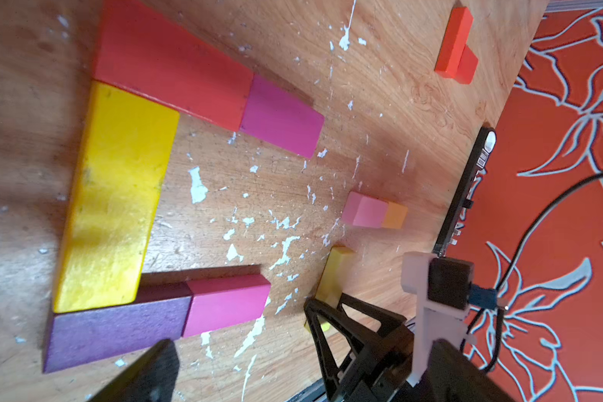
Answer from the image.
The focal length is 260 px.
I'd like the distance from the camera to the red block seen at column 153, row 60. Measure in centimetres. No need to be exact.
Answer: Roughly 10 cm
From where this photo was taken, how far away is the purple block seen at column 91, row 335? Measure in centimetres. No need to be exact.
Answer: Roughly 12 cm
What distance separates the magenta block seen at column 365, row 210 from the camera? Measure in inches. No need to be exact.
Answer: Roughly 10 in
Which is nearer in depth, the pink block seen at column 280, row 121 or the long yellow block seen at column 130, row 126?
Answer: The long yellow block
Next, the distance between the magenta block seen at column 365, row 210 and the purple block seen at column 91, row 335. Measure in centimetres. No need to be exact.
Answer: Roughly 21 cm
